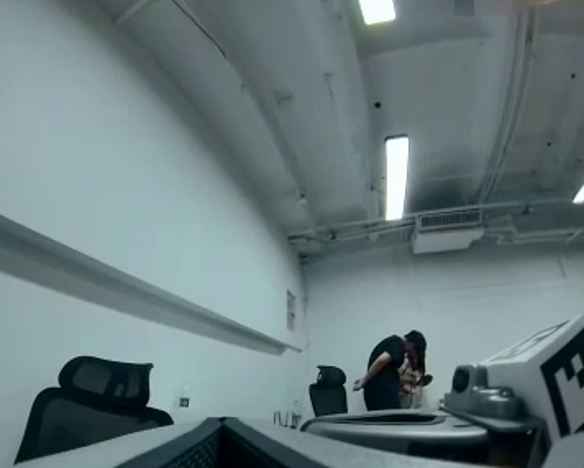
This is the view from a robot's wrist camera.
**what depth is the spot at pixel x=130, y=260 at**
Approx. 1.045 metres.

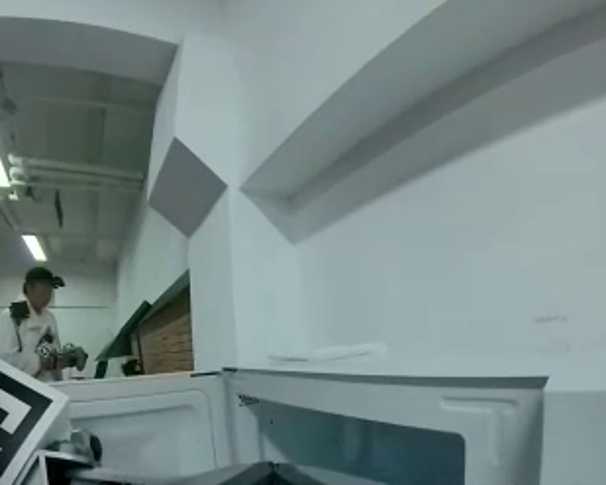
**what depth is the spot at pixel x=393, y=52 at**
Approx. 0.473 metres.

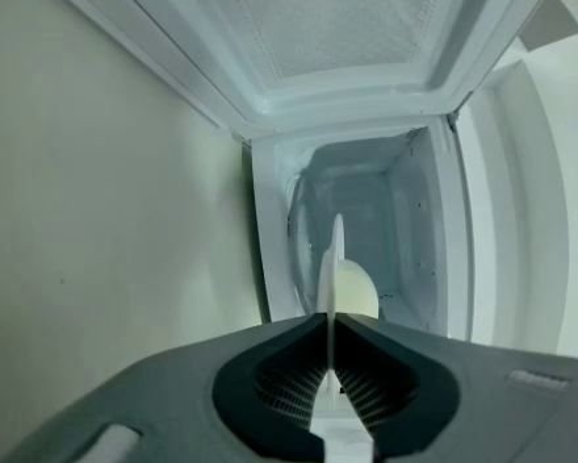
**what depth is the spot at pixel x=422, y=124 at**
Approx. 0.165 metres.

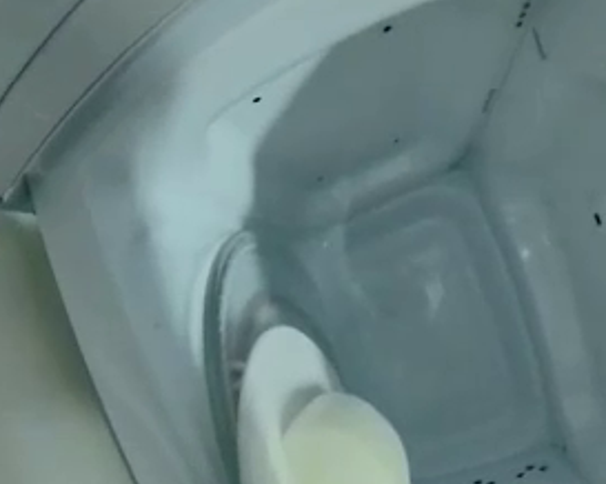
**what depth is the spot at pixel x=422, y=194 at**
Approx. 0.325 metres.

